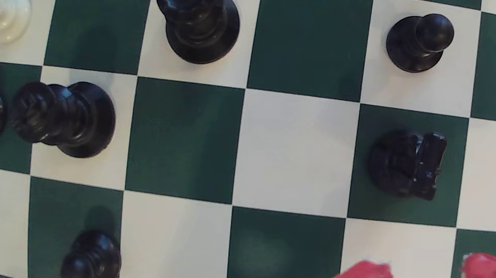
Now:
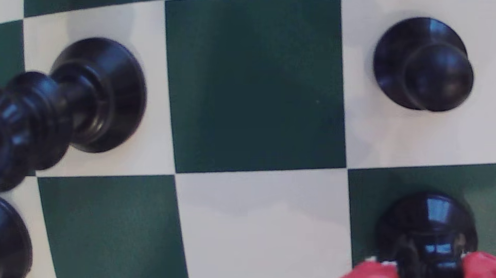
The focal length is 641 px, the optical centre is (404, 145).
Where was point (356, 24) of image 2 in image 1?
[380, 15]
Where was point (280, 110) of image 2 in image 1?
[325, 59]
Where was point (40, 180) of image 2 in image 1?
[139, 78]
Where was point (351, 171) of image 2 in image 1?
[362, 105]
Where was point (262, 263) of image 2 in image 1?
[292, 161]
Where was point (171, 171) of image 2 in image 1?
[244, 86]
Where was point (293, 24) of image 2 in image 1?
[342, 8]
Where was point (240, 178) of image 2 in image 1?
[290, 99]
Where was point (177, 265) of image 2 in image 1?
[230, 155]
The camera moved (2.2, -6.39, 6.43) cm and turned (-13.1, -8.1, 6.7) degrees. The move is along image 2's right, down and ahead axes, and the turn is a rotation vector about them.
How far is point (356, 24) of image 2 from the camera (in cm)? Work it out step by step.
Match in image 1: (380, 15)
Lens distortion: small
Corrected for the turn = (380, 15) rotated by (13.1, 8.1, -6.7) degrees = (447, -150)
Disparity in y = -150 - 24 = -174 px
Pixels from centre = -150 - 145 = -295 px
Depth = (focal length × move down - pixels from centre × move ahead) / disparity = (641 × (-6.39) - (-295) × 6.43) / (-174) = (-4095.99 - (-1896.85)) / (-174) = -2199.14 / (-174) = 12.6 cm
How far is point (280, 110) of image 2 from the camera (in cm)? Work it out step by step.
Match in image 1: (325, 59)
Lens distortion: small
Corrected for the turn = (325, 59) rotated by (13.1, 8.1, -6.7) degrees = (395, -91)
Disparity in y = -91 - 110 = -201 px
Pixels from centre = -91 - 145 = -236 px
Depth = (focal length × move down - pixels from centre × move ahead) / disparity = (641 × (-6.39) - (-236) × 6.43) / (-201) = (-4095.99 - (-1517.48)) / (-201) = -2578.51 / (-201) = 12.8 cm
